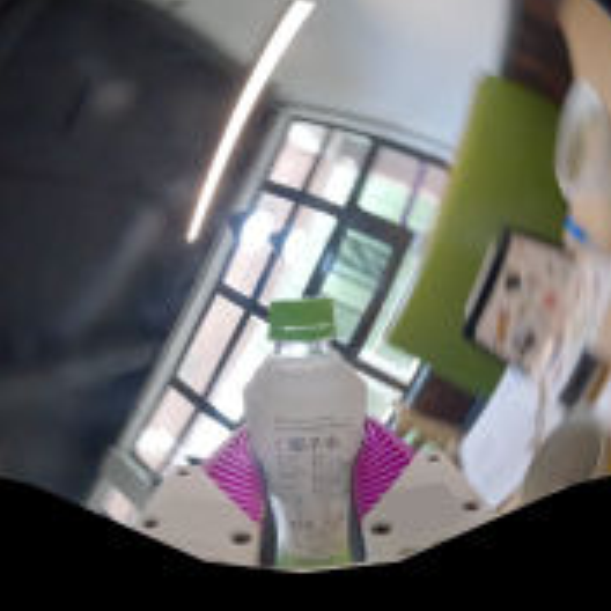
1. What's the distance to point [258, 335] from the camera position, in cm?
~338.8 cm
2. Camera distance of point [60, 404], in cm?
~236.1 cm
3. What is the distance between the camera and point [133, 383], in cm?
~324.0 cm
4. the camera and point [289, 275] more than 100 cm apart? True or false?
true
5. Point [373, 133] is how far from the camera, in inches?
~113.5 in
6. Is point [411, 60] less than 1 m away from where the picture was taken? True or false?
false
